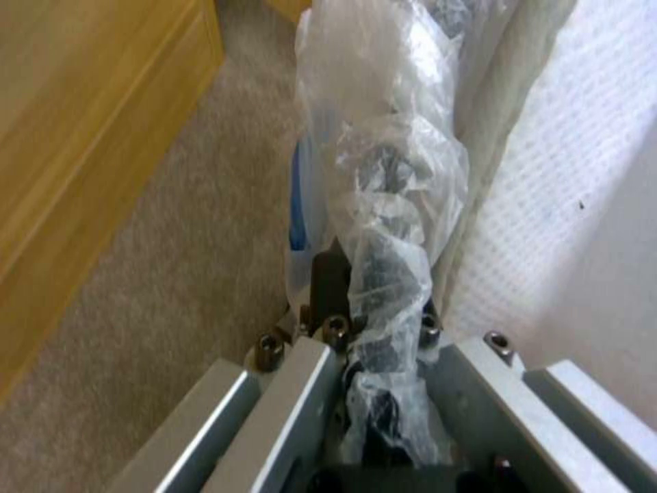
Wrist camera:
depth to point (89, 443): 320 millimeters.
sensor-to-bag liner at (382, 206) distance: 103 millimeters.
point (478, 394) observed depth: 83 millimeters.
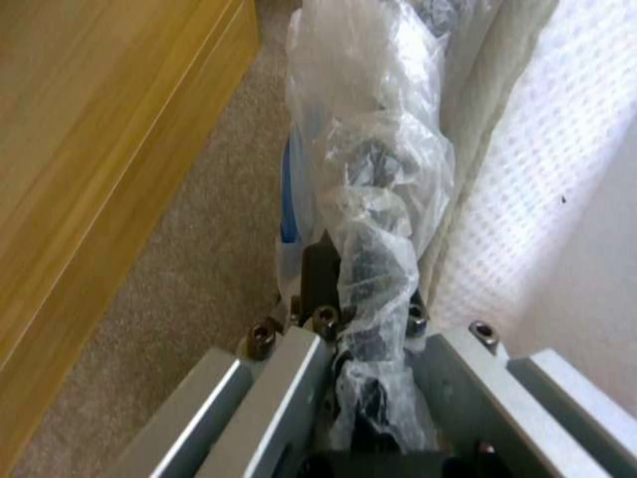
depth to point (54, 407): 334 millimeters.
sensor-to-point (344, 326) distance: 100 millimeters.
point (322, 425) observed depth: 93 millimeters.
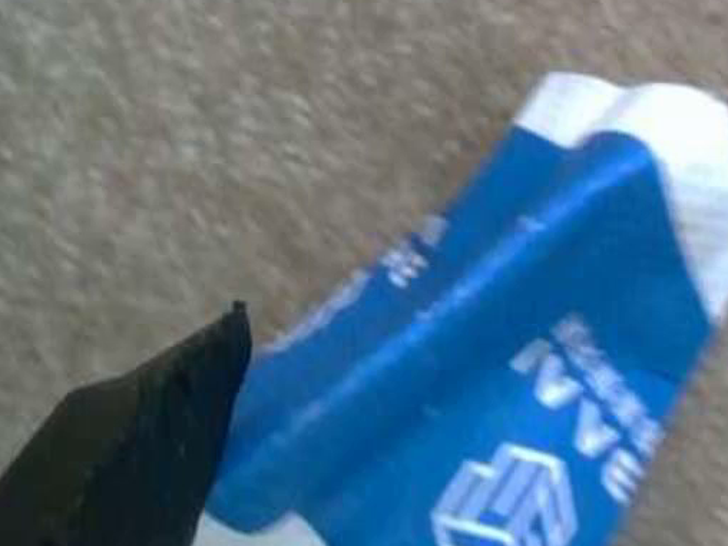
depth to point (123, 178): 204 millimeters.
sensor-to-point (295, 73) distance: 204 millimeters.
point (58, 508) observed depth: 78 millimeters.
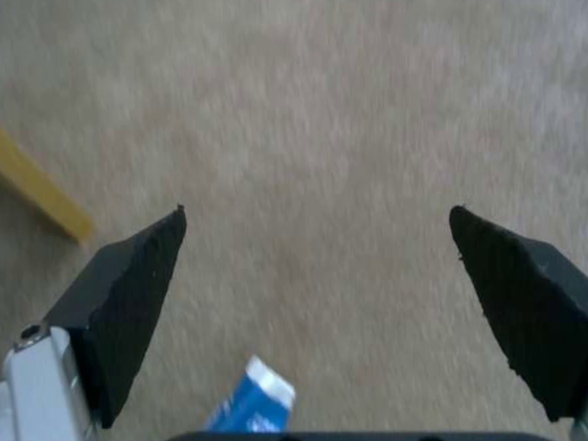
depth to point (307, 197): 491 millimeters.
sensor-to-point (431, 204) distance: 469 millimeters.
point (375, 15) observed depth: 618 millimeters.
